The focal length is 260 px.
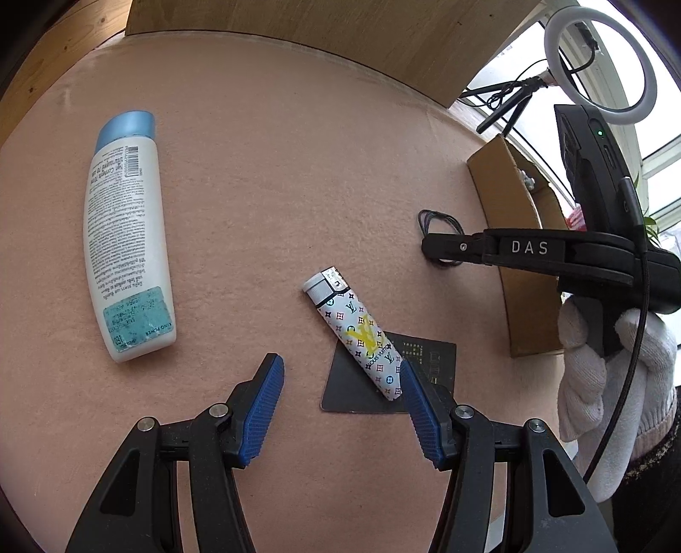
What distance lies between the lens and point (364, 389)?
0.454 ft

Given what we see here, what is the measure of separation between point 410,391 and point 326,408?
49mm

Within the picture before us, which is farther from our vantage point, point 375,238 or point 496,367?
point 496,367

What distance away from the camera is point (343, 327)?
134 millimetres

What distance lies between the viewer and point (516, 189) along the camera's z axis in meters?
0.214

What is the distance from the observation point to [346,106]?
0.216 metres

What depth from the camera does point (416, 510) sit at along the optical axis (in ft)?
0.417

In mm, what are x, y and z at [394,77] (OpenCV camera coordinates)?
(81, -328, 300)

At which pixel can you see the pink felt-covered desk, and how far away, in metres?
(298, 149), 0.170 metres

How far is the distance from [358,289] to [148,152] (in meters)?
0.148

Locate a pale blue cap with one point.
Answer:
[126,128]

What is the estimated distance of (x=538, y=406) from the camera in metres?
0.219

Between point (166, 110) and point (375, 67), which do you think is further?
point (375, 67)

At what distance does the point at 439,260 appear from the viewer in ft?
0.650

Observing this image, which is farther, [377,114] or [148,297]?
[377,114]

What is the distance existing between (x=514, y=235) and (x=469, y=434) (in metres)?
0.092

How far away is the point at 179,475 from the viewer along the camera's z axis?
8.4 centimetres

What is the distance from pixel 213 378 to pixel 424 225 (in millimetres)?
185

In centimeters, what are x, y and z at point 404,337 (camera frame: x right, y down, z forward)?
(3.9, 3.0, 16.1)
